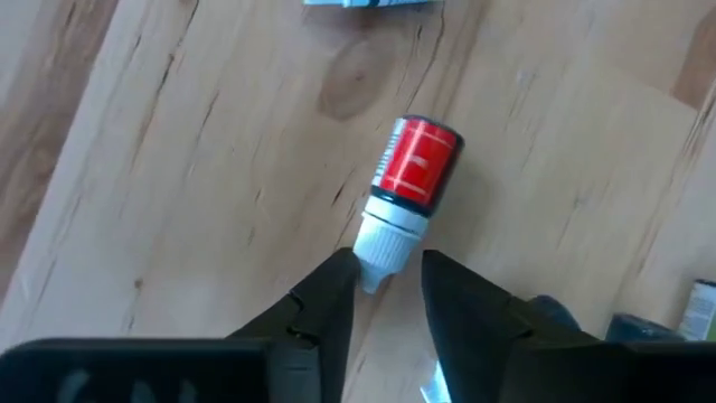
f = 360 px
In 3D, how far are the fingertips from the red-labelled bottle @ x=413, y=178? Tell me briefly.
The red-labelled bottle @ x=413, y=178 lies roughly 3.8 centimetres from the fingertips.

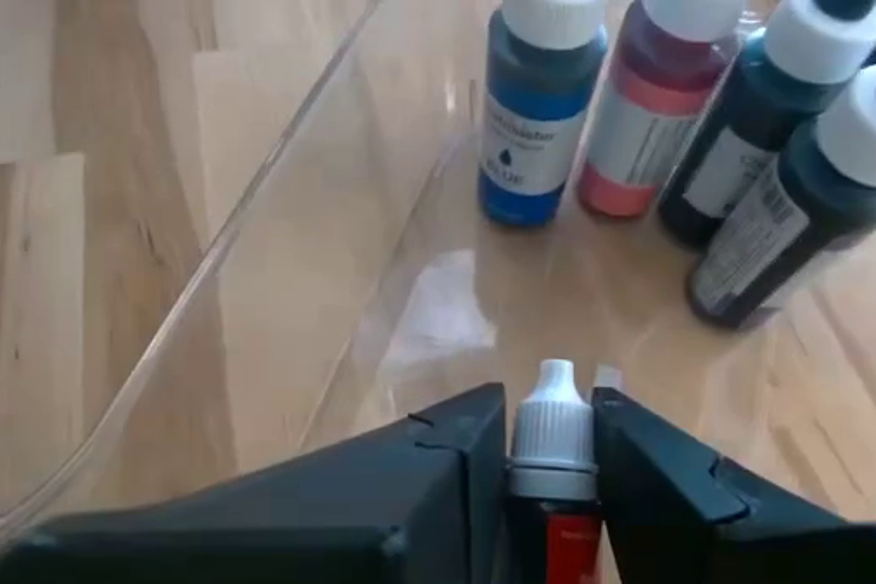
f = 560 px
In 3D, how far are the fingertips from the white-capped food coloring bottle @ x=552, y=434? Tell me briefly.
The white-capped food coloring bottle @ x=552, y=434 lies roughly 1.8 centimetres from the fingertips.

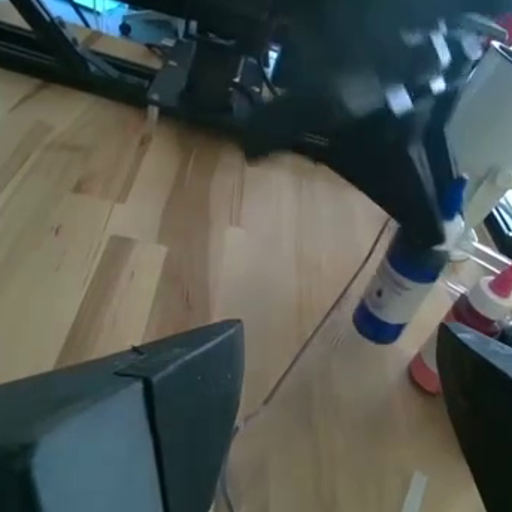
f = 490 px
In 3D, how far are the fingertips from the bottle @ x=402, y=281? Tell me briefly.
The bottle @ x=402, y=281 lies roughly 17.4 centimetres from the fingertips.

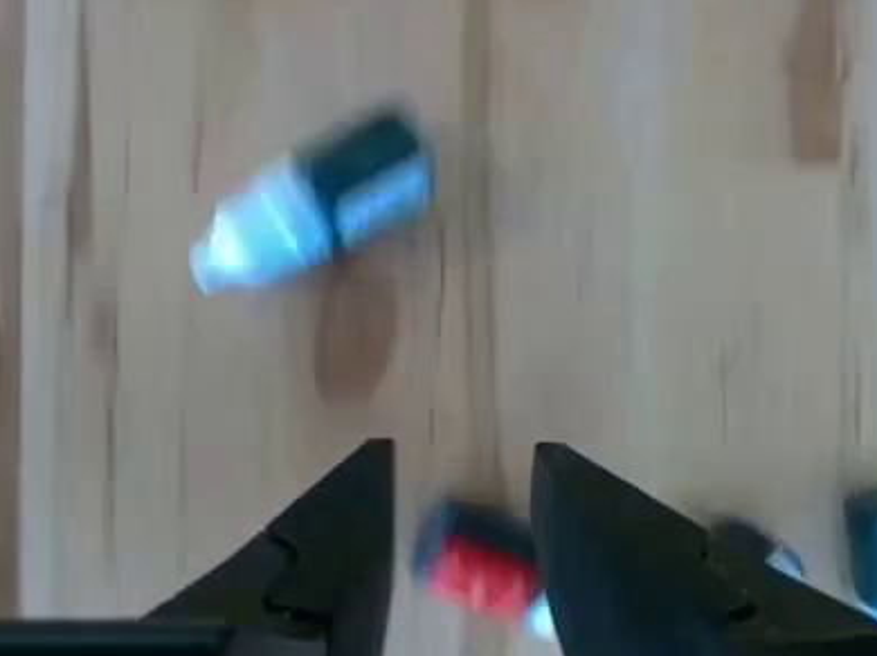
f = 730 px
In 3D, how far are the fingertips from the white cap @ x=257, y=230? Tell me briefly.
The white cap @ x=257, y=230 lies roughly 6.0 centimetres from the fingertips.

